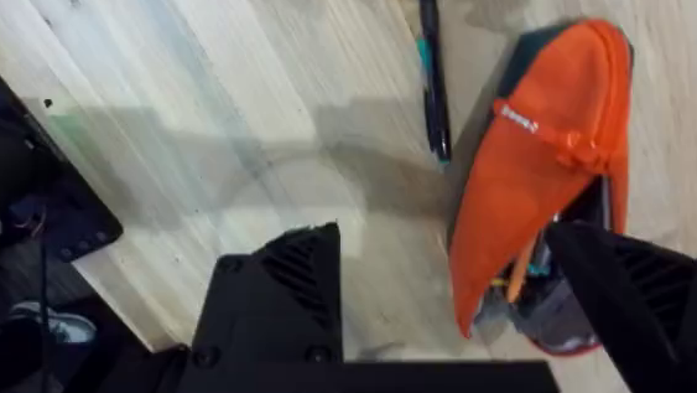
**Question:** Guess how far the black pen near (431, 67) is from the lens. I need it in inches.
**Answer:** 12.4

**Question:** What's the distance from my viewpoint to the bag near (541, 161)? I need it in inches.
**Answer:** 10.5

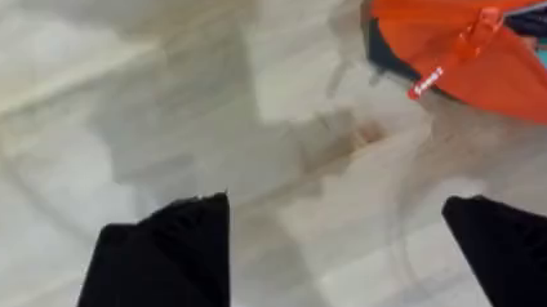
**Question:** Guess how far the spot at (315, 139) is from the lens. I need it in inches.
**Answer:** 15.4

**Question:** What's the distance from my viewpoint to the bag near (493, 43)? I need it in inches.
**Answer:** 12.2

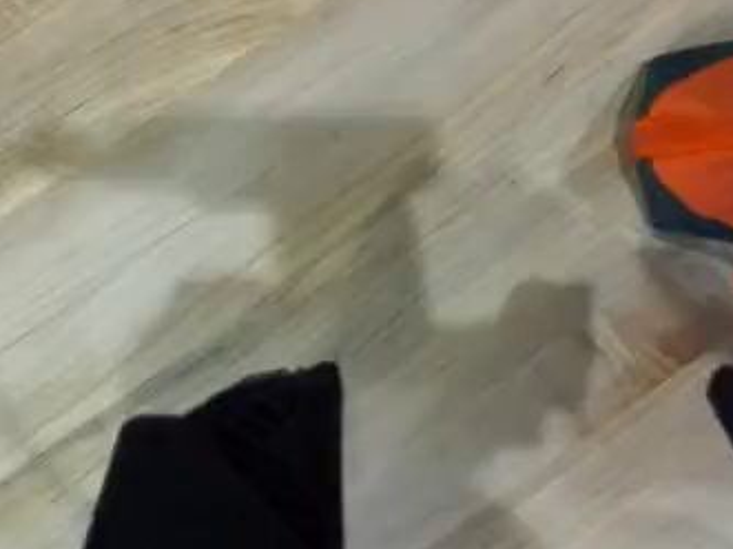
**Question:** Guess how far the spot at (238, 96) is from the lens. I need it in inches.
**Answer:** 13.9

**Question:** What's the distance from my viewpoint to the spot at (118, 204)? I need it in inches.
**Answer:** 13.7

